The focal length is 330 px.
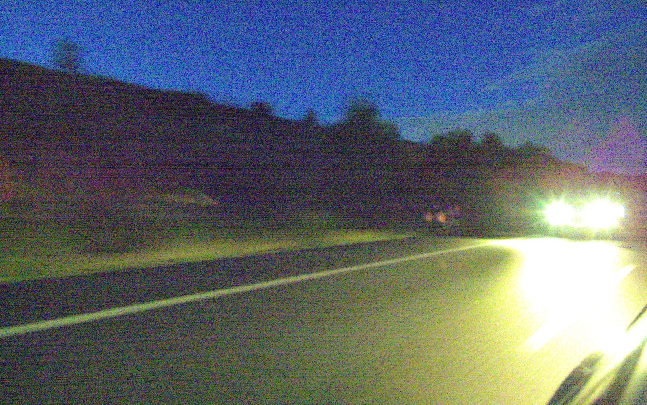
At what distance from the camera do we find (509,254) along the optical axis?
9064mm

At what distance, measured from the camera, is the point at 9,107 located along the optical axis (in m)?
15.7

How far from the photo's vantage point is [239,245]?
32.7 ft

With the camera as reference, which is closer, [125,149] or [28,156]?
[28,156]

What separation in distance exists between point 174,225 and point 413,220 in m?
13.7

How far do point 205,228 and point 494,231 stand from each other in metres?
13.0

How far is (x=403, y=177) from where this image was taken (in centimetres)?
2855

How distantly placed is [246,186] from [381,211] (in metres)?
8.19

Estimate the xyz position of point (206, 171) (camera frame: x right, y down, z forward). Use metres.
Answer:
(-5.60, -1.31, 16.63)

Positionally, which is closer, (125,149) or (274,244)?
(274,244)

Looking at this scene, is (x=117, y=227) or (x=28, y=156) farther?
(x=28, y=156)

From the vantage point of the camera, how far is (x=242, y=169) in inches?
734

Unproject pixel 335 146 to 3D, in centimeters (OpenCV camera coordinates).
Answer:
(145, -453, 3044)

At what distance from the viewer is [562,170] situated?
5148cm

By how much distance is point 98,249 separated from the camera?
9670 millimetres

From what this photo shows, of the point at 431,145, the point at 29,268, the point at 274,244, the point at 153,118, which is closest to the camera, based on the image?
the point at 29,268

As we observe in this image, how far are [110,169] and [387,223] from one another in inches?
513

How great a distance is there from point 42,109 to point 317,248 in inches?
616

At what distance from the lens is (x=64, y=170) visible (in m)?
12.4

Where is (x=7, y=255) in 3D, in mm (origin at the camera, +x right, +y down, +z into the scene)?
(-7562, 1331, 8122)

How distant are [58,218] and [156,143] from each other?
805 cm

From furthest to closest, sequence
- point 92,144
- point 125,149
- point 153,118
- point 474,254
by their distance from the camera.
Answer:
point 153,118 → point 125,149 → point 92,144 → point 474,254

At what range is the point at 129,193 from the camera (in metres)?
13.1
